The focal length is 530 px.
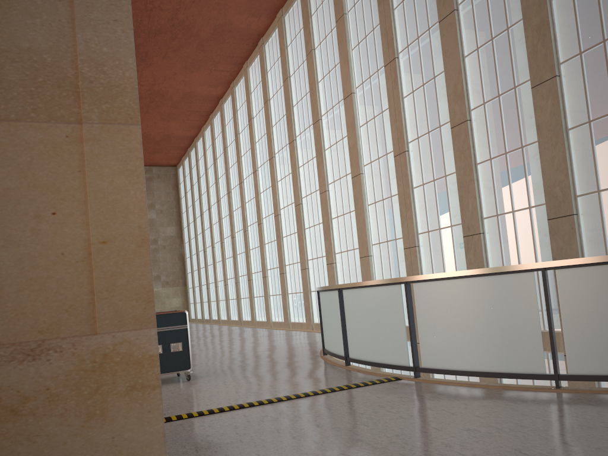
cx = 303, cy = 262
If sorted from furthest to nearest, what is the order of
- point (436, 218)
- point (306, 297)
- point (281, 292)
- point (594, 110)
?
point (281, 292) > point (306, 297) > point (436, 218) > point (594, 110)

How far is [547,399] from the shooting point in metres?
6.73

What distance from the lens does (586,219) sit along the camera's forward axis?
12767 mm

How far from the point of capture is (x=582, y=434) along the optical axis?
5214mm

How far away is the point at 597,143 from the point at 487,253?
14.8ft

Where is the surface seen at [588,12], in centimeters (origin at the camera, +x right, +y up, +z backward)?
(669, 589, -1237)

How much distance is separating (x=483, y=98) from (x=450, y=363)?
10.1 meters

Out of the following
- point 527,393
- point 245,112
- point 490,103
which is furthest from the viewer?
point 245,112

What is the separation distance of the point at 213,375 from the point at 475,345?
20.3ft

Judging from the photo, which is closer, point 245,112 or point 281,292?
point 281,292

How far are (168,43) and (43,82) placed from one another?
96.3 ft

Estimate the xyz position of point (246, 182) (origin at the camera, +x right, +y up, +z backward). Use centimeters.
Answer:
(-402, 561, -3689)

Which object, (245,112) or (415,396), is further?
(245,112)

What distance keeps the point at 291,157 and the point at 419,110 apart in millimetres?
11432

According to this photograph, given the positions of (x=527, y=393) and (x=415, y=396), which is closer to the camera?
(x=527, y=393)

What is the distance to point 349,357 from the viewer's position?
11108mm

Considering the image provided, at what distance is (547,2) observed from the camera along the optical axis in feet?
43.3

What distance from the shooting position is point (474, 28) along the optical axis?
1580cm

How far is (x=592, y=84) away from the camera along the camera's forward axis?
12378 millimetres

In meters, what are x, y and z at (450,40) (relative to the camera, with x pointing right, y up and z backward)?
(4.61, 6.99, -16.56)

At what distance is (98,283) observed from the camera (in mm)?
5072

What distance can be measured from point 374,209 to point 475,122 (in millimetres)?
6421

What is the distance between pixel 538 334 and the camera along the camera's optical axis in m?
7.39
